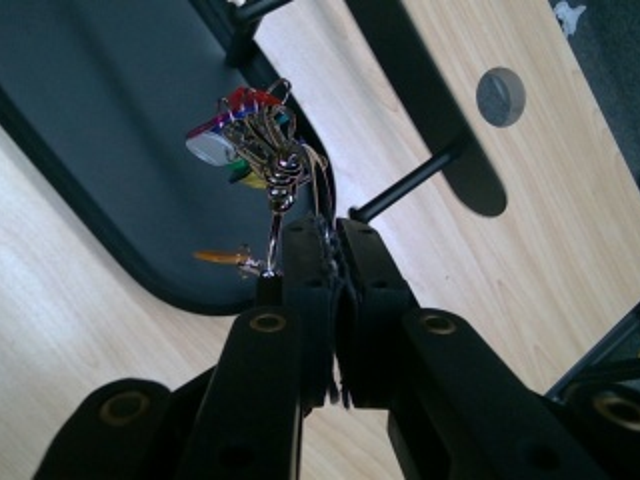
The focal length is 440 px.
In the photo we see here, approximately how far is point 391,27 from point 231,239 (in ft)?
0.675

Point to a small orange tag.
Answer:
[219,259]

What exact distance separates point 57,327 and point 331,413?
213mm

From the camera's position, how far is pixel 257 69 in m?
0.302

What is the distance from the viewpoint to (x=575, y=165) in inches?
16.01

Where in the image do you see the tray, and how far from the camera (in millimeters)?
[69, 99], 268 millimeters

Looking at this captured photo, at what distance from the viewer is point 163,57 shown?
28.4 cm

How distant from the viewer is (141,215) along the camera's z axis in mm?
288

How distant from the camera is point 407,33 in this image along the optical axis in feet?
0.422

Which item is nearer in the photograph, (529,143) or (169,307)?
(169,307)

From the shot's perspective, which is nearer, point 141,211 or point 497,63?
point 141,211

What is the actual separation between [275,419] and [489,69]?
0.384 metres

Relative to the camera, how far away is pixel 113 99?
0.907 feet

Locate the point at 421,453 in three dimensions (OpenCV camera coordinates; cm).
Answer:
(1.6, 3.3, 6.9)

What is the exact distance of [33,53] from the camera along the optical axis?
0.260 m

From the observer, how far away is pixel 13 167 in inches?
10.40

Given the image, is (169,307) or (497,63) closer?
(169,307)

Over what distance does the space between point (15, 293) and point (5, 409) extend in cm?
7.7

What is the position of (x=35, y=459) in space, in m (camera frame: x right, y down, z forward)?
(-0.192, 0.148, 0.279)
